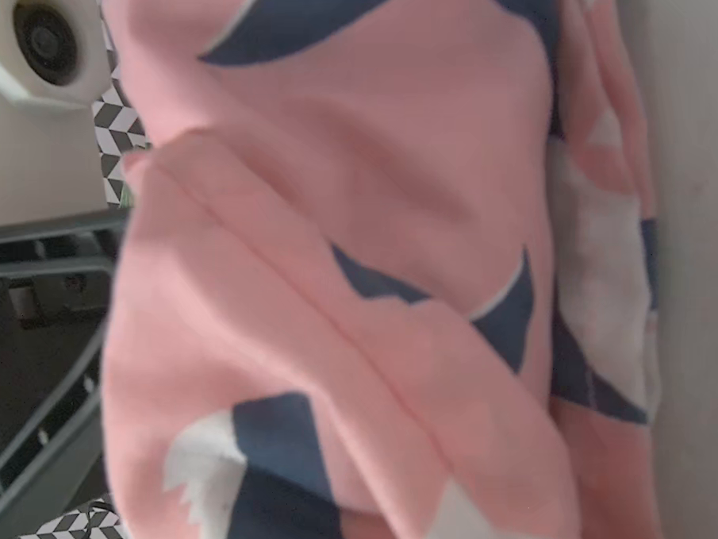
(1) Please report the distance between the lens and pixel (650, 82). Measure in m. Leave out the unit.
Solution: 0.085
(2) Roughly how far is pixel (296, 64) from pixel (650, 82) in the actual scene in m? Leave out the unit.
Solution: 0.048
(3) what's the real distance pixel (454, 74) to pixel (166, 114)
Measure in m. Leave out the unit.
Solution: 0.039
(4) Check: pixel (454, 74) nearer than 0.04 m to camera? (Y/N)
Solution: N
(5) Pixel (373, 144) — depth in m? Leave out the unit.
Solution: 0.076
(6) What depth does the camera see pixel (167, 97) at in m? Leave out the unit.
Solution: 0.073
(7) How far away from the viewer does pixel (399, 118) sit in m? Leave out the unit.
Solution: 0.077
